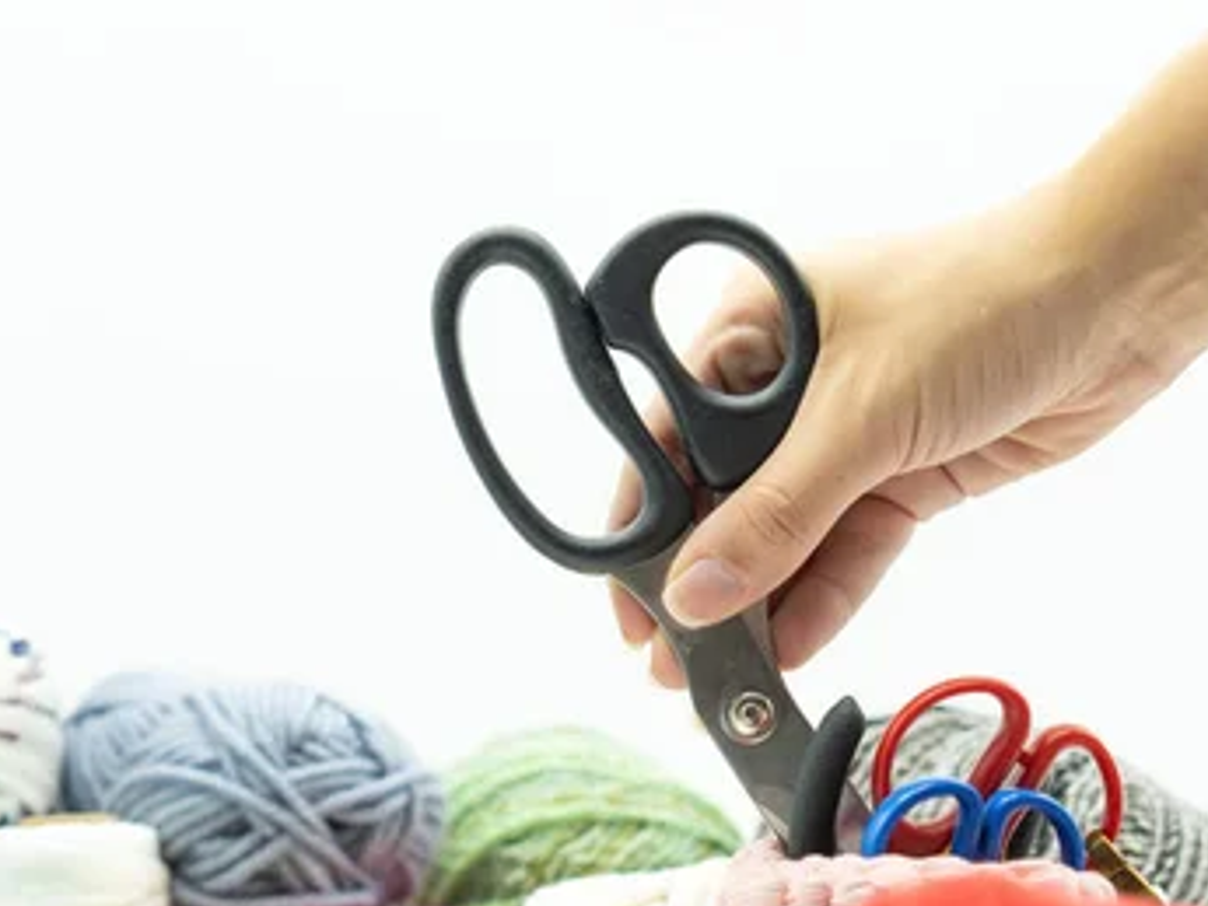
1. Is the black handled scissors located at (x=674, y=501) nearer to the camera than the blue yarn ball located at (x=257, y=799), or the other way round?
The black handled scissors.
